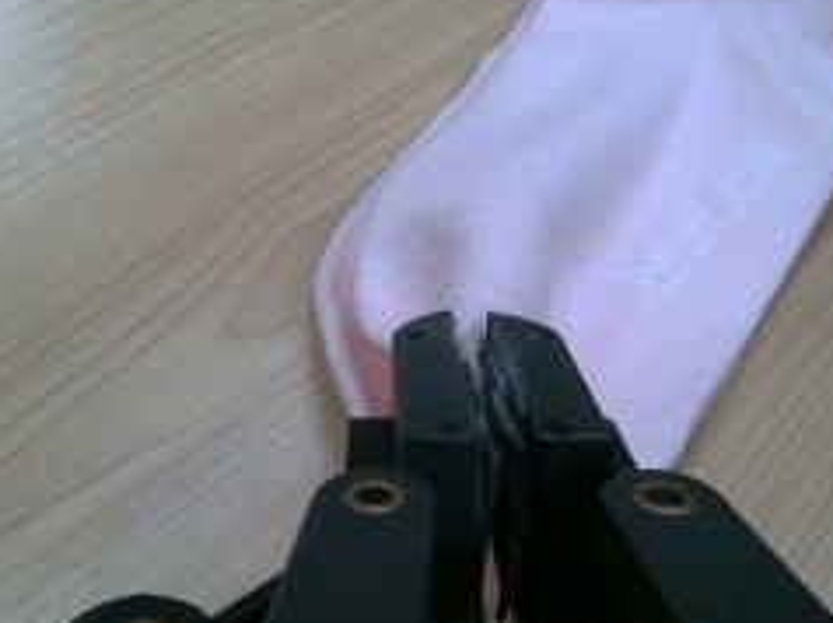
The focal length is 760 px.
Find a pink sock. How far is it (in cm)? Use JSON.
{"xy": [600, 201], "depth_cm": 13.9}
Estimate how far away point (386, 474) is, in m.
0.074
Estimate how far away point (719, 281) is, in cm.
13.7
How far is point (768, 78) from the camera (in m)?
0.170
